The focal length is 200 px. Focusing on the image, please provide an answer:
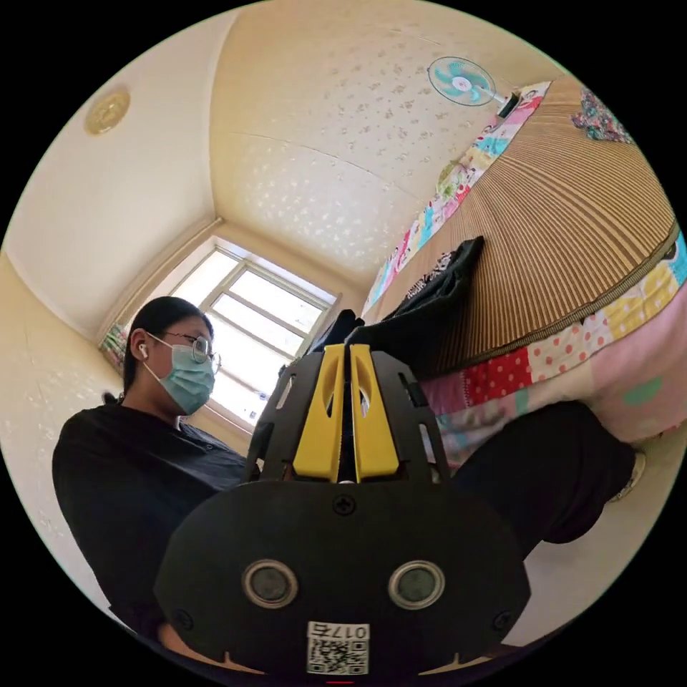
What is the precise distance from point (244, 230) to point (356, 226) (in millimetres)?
1891

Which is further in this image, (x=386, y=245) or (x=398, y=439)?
(x=386, y=245)

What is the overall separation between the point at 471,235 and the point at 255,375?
2403 millimetres

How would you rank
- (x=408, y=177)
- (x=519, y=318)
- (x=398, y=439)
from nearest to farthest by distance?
(x=398, y=439) → (x=519, y=318) → (x=408, y=177)

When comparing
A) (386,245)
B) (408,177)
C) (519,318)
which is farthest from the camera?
(386,245)

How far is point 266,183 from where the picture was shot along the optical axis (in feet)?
5.912

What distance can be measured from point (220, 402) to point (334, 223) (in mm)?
2449

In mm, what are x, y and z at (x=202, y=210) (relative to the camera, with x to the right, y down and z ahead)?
(-2136, -2103, 2151)

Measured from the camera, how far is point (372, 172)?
1383 millimetres

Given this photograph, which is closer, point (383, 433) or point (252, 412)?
point (383, 433)

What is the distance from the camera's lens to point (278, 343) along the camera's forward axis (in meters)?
2.493

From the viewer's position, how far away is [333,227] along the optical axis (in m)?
2.064

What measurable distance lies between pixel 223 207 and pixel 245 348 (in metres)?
2.244

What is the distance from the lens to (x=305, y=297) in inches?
107.93

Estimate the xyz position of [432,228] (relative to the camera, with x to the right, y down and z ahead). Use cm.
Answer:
(53.6, -73.3, 101.9)

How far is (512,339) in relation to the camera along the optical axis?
236 mm

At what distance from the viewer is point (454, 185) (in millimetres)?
900

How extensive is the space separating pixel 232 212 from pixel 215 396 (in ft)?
8.672

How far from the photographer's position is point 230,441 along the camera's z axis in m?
1.884

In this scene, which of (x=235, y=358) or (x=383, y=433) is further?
(x=235, y=358)

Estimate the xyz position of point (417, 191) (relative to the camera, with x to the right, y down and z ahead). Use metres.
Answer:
(0.650, -1.399, 1.381)

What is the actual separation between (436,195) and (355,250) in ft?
3.864

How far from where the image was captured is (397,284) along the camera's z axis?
3.836 ft
